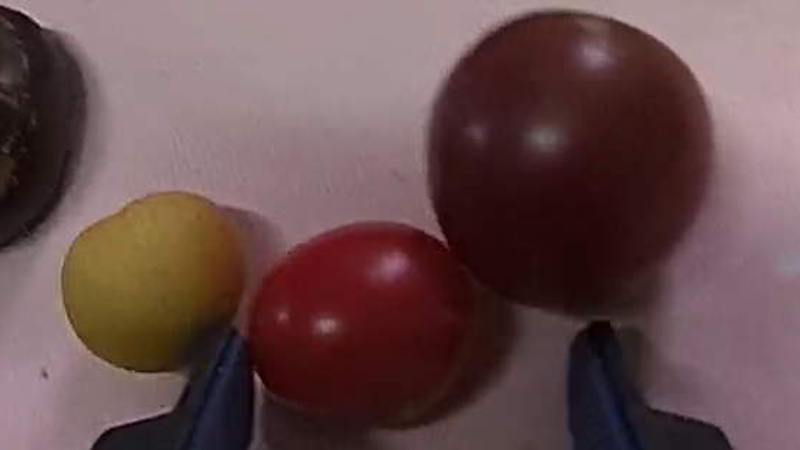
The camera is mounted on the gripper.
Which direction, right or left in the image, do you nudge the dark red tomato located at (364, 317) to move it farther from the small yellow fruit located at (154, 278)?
Right.
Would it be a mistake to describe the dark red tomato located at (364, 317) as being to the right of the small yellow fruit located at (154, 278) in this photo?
No.
